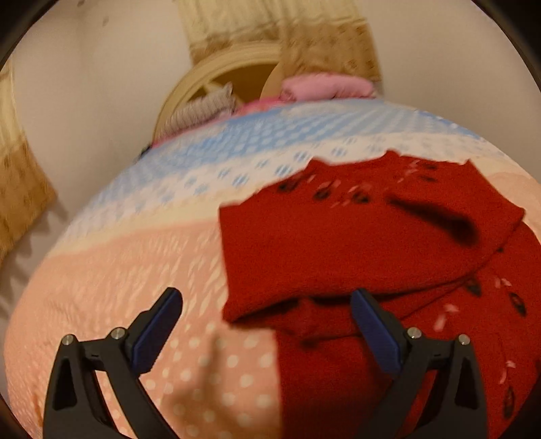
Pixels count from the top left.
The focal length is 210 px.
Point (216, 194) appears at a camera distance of 33.2 cm.
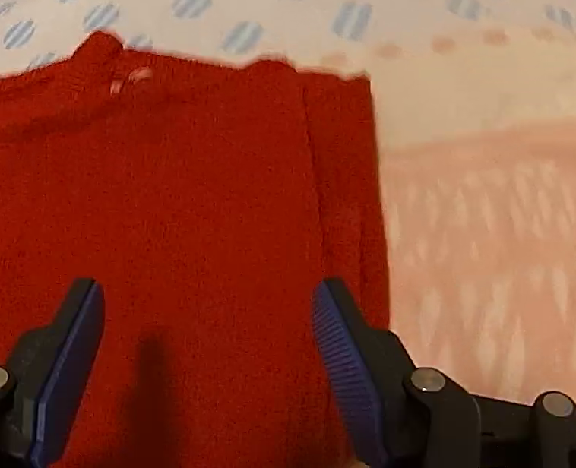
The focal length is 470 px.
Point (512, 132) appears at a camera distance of 20.3 cm.
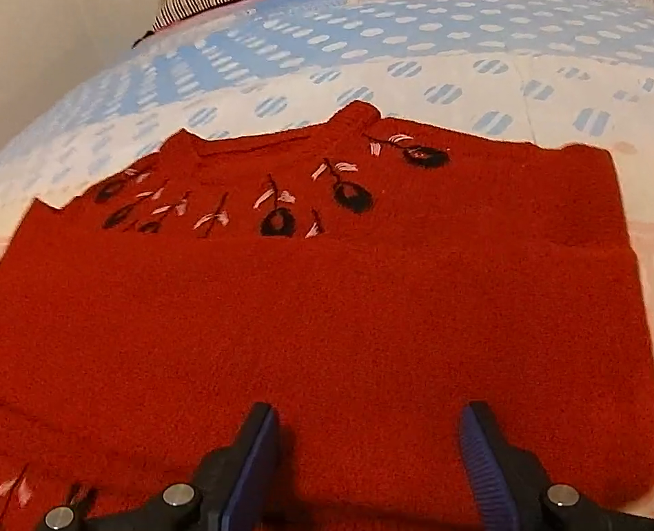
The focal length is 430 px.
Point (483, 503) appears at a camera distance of 8.2 cm.
